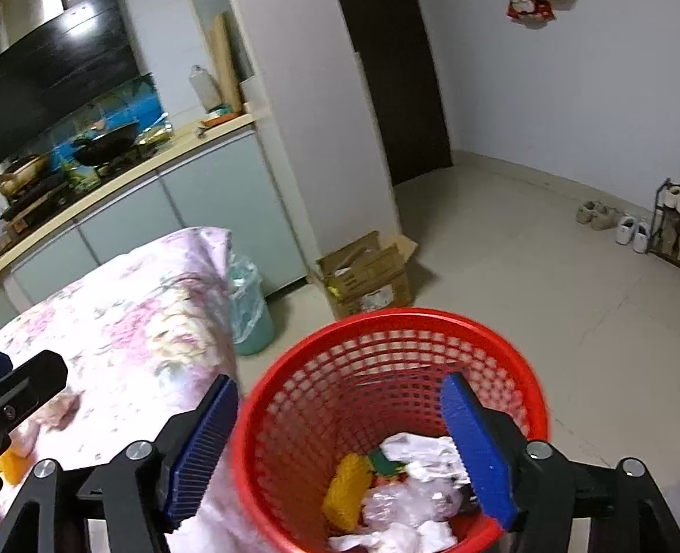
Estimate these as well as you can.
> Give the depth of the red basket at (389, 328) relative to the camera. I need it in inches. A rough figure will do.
Roughly 11 in.
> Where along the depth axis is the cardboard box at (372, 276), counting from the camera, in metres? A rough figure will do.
It's roughly 1.14 m from the lens.
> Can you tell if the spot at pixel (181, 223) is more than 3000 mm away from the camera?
no
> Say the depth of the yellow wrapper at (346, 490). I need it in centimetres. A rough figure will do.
The yellow wrapper at (346, 490) sits about 28 cm away.
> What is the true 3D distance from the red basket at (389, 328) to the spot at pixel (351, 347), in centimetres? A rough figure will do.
The distance is about 4 cm.
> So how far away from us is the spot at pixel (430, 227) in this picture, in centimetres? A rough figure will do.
About 169 cm from the camera.
